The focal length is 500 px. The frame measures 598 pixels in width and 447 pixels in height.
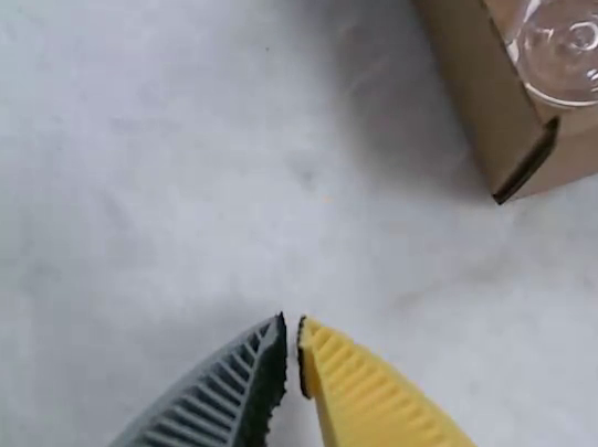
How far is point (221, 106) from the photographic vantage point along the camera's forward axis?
0.178 meters

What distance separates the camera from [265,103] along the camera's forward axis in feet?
0.578

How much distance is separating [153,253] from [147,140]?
40 millimetres

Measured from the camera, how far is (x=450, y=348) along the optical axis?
0.492ft

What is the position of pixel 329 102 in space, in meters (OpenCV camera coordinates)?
(0.011, -0.042, 0.173)

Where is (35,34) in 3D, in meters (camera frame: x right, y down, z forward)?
(-0.099, -0.071, 0.195)

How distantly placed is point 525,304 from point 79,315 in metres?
0.144

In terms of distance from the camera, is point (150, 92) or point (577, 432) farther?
point (150, 92)

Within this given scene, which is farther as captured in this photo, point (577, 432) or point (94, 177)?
point (94, 177)

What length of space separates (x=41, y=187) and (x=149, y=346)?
0.070 metres

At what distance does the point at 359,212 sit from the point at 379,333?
0.130 feet

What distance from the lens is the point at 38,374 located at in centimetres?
16.6

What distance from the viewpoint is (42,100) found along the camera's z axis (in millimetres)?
188

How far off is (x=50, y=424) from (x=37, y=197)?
0.253ft

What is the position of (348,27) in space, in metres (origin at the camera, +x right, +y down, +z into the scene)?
(0.018, -0.069, 0.178)

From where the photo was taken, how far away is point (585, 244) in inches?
5.99

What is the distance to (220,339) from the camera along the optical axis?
0.159 metres

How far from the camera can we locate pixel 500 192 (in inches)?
6.05

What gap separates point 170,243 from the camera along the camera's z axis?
0.169 metres

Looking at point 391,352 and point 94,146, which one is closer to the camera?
point 391,352
